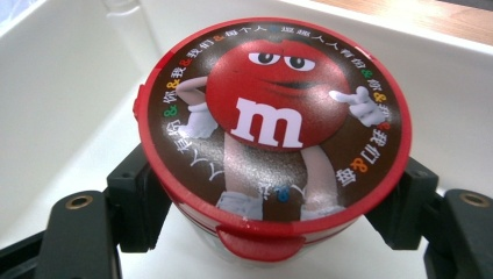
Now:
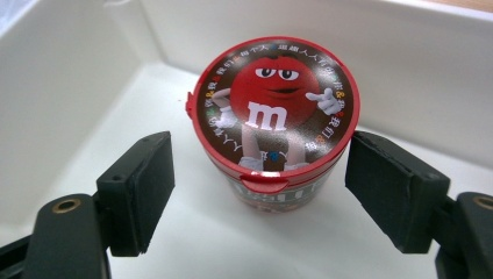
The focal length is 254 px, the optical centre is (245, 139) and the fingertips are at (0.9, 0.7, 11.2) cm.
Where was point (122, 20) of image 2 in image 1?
[124, 30]
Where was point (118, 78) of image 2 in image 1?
[115, 88]
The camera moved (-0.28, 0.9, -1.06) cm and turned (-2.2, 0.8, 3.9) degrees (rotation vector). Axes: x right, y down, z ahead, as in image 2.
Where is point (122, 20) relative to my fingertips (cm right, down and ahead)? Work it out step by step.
Match in image 1: (124, 30)
Lens distortion: small
Without the rotation = (124, 30) rotated by (2.2, -0.8, -3.9) degrees = (110, 26)
Parallax in x = 110 - 122 = -12 px
Pixels from centre = 110 - 245 = -135 px
Depth = (focal length * move right - pixels from centre * move ahead) / parallax = (254 * (-0.28) - (-135) * (-1.06)) / (-12) = (-71.12 - 143.1) / (-12) = -214.22 / (-12) = 17.9 cm
Right of the camera = (x - centre x) * depth / focal length = (122 - 245) * 17.9 / 254 = -8.7 cm
Down from the camera = (y - centre y) * depth / focal length = (20 - 139) * 17.9 / 254 = -8.4 cm
From the fingertips = (right, down, depth) - fingertips = (-8.7, -8.4, 17.9) - (0.9, 0.7, 11.2) = (-9.6, -9.1, 6.7) cm
Between the fingers? no
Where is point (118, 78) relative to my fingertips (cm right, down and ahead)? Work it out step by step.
Match in image 1: (115, 88)
Lens distortion: small
Without the rotation = (115, 88) rotated by (2.2, -0.8, -3.9) degrees = (106, 87)
Parallax in x = 106 - 118 = -12 px
Pixels from centre = 106 - 245 = -139 px
Depth = (focal length * move right - pixels from centre * move ahead) / parallax = (254 * (-0.28) - (-139) * (-1.06)) / (-12) = (-71.12 - 147.34) / (-12) = -218.46 / (-12) = 18.2 cm
Right of the camera ≈ -9.3 cm
Down from the camera ≈ -4.4 cm
From the fingertips = (right, down, depth) - fingertips = (-9.3, -4.4, 18.2) - (0.9, 0.7, 11.2) = (-10.2, -5.1, 7.0) cm
Between the fingers? no
